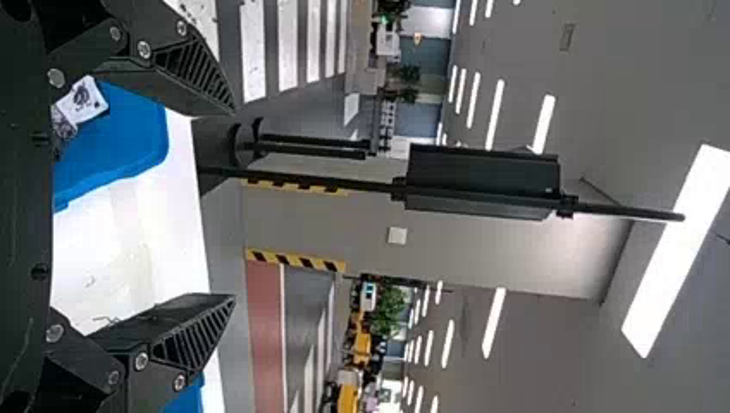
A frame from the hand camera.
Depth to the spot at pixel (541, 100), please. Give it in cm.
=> About 437.5 centimeters.
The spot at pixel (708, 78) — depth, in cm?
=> About 201.3 centimeters.
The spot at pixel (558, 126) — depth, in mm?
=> About 3799 millimeters.
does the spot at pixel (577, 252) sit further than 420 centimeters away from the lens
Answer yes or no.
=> No.
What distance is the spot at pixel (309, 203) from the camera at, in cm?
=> About 267.2 centimeters.
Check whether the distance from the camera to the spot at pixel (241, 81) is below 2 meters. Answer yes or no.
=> No.
